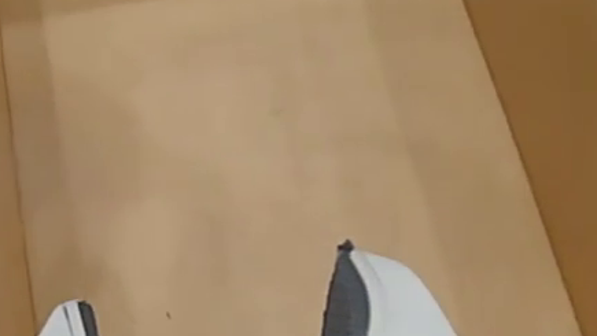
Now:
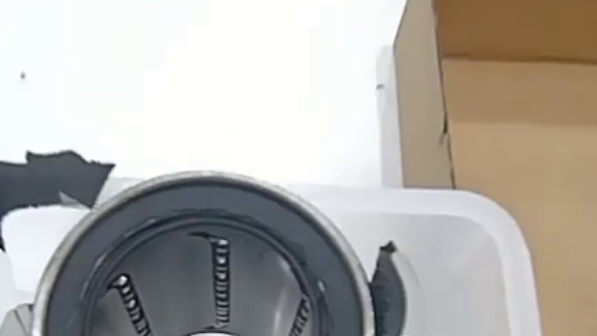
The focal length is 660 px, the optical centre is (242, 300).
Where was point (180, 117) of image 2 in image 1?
out of view
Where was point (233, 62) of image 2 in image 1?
out of view
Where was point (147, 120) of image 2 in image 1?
out of view
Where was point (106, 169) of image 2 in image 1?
out of view
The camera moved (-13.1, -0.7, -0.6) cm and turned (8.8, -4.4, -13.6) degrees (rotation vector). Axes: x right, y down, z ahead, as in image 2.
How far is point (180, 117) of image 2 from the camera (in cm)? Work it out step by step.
In image 1: out of view, so can't triangulate
Depth ≈ 31.0 cm
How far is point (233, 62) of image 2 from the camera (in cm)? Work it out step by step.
In image 1: out of view, so can't triangulate
Depth ≈ 32.4 cm
